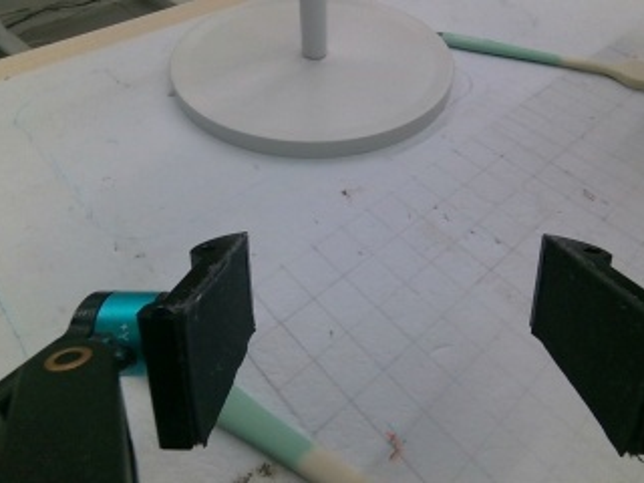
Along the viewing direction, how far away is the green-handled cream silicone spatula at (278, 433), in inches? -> about 6.6 inches
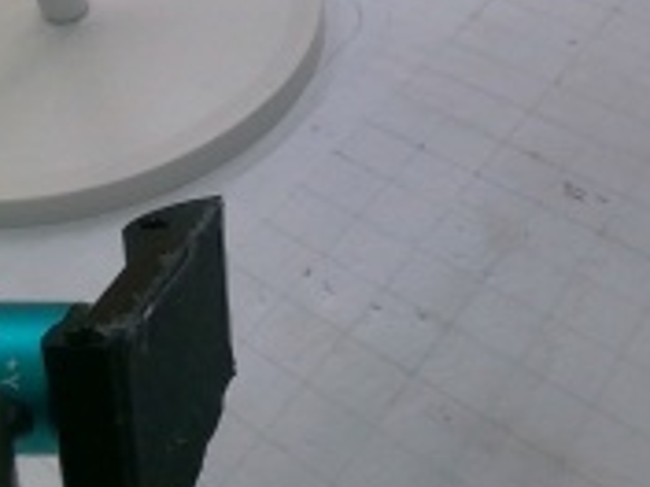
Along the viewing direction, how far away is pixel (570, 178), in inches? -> about 10.7 inches
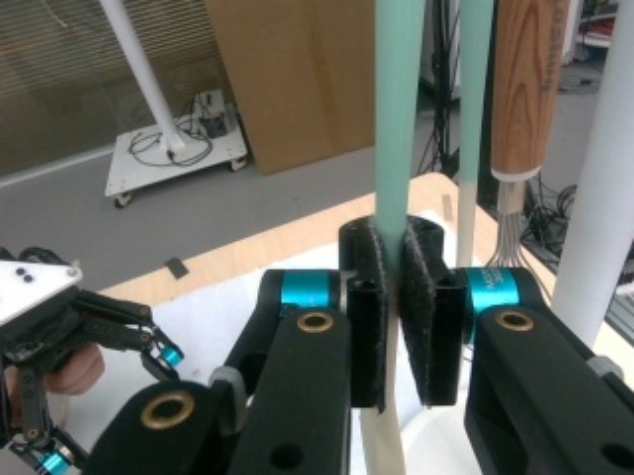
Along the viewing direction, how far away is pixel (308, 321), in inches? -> about 2.8 inches
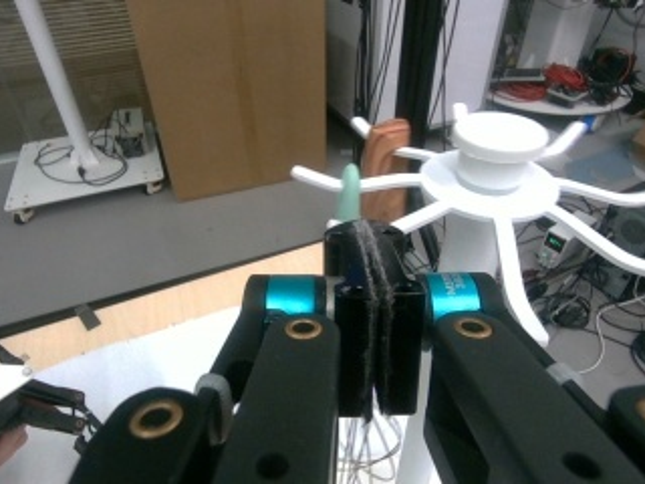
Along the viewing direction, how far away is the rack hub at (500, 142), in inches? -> about 4.7 inches
